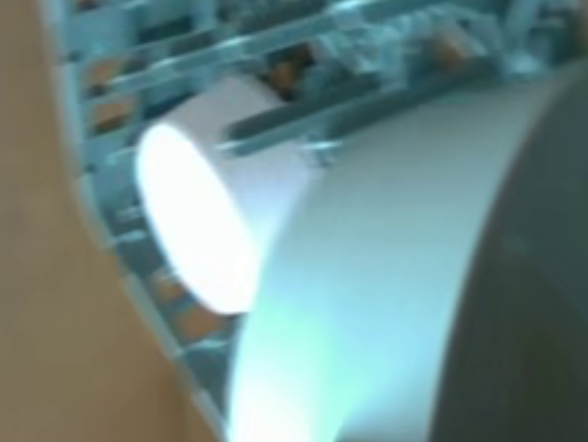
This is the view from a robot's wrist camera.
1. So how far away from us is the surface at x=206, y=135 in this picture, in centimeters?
Its depth is about 33.8 cm.
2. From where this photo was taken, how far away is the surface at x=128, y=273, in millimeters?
Estimated at 507 mm.
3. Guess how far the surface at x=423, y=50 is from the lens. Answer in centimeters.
29.5 cm, roughly.
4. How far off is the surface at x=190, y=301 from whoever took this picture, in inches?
Around 19.6 in.
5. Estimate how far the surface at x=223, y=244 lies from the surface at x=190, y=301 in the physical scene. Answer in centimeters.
About 16.1 cm, straight-line.
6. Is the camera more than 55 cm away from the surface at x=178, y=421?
Yes.
